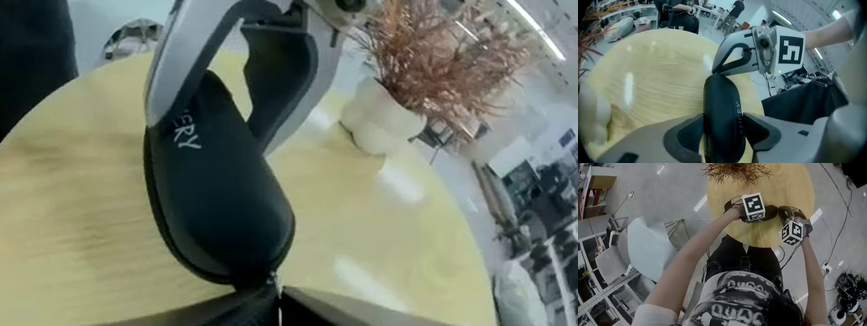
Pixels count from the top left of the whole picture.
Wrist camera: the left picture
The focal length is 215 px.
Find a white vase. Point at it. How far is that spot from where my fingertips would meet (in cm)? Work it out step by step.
Where the fingertips would meet: at (266, 280), depth ≈ 10.7 cm
White vase: at (384, 117), depth ≈ 23.9 cm
Forward = object depth - fingertip depth = 23.9 - 10.7 = 13.2 cm
Right of the fingertips ≈ 13.2 cm
Down from the fingertips ≈ -12.6 cm
Total distance = √(forward² + right² + down²) = √(13.2² + 13.2² + (-12.6)²) = 22.5 cm
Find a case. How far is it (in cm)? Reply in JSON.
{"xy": [210, 181], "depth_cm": 9.6}
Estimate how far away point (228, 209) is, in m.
0.094
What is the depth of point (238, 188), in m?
0.099
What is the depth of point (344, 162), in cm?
25.2
